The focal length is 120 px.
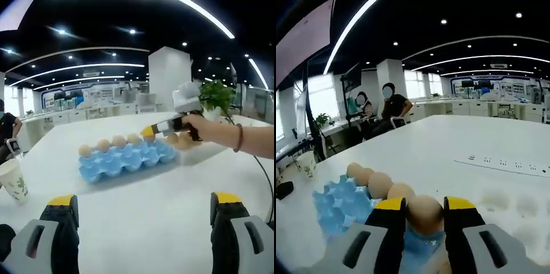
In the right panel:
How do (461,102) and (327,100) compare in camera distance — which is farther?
(327,100)

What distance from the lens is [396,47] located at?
310.2 centimetres

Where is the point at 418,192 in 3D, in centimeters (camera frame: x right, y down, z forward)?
(0.8, 10.1, 20.6)

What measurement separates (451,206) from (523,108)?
9.027 feet

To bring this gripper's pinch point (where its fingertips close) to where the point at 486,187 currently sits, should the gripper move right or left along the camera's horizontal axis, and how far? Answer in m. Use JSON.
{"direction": "right", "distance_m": 0.108}

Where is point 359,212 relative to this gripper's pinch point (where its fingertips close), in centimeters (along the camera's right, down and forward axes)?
(-10.0, 4.0, 0.5)

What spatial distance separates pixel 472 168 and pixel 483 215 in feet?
0.42

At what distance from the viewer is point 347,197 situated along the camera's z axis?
160 mm

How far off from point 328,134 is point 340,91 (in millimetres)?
2979

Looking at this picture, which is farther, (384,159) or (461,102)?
(461,102)

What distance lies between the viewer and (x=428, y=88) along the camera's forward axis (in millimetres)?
5870

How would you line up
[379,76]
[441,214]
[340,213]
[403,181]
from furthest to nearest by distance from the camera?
1. [379,76]
2. [403,181]
3. [340,213]
4. [441,214]

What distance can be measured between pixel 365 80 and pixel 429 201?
5330 millimetres

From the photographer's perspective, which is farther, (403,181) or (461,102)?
(461,102)

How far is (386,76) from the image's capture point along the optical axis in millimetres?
3789

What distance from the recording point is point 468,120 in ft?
2.23

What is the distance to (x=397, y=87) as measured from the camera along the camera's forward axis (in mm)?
4114

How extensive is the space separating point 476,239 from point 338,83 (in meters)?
5.00

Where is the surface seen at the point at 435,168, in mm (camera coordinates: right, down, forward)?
(51, 73, 272)

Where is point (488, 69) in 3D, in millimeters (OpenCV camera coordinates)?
(3718, -3527, 4517)

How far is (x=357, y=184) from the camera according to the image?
0.637 feet

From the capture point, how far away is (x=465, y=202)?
83 millimetres

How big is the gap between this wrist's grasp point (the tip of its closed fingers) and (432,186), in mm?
97

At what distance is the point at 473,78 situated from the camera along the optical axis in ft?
17.85

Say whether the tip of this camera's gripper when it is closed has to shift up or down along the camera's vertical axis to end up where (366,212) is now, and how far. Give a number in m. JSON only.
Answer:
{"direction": "down", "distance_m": 0.038}

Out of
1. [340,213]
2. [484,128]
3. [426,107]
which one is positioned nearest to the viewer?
[340,213]

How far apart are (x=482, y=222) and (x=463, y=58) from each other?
5.55 m
